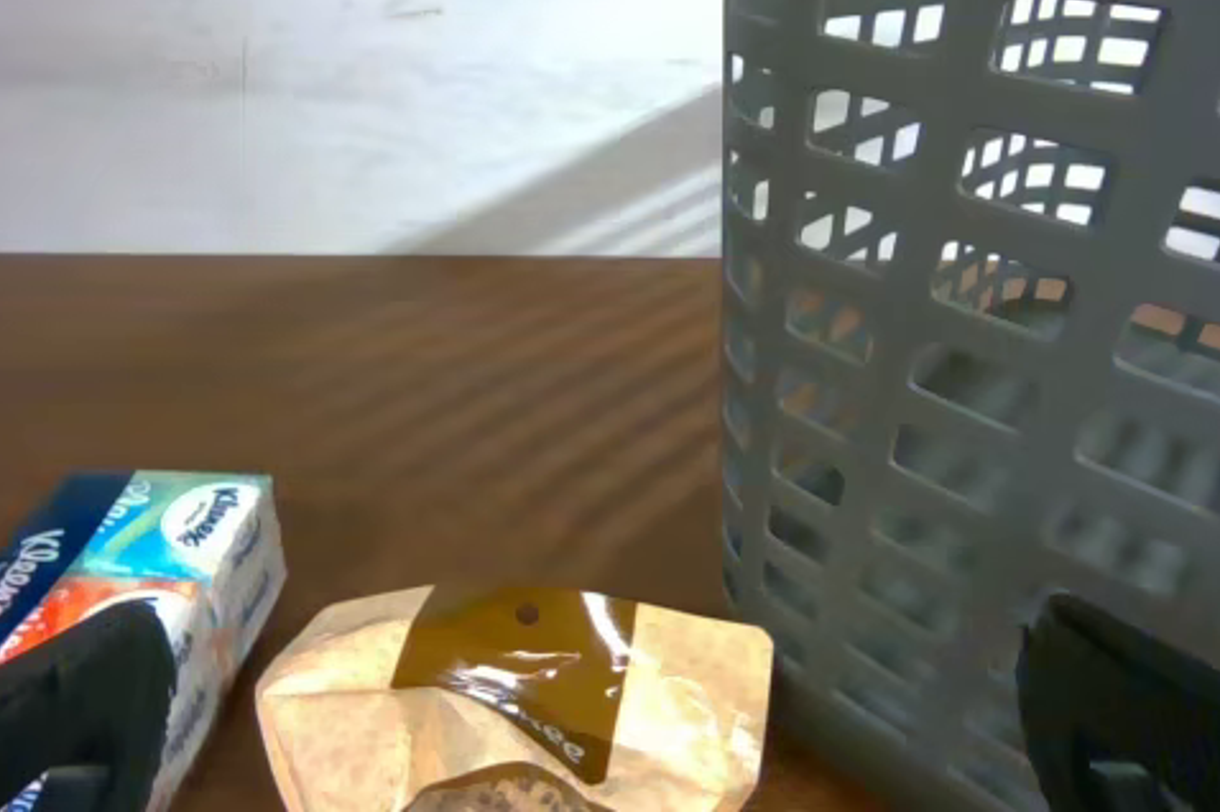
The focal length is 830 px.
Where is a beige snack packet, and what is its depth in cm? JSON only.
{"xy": [509, 698], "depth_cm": 23.8}
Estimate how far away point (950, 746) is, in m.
0.218
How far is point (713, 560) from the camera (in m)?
0.355
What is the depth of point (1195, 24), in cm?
11.5
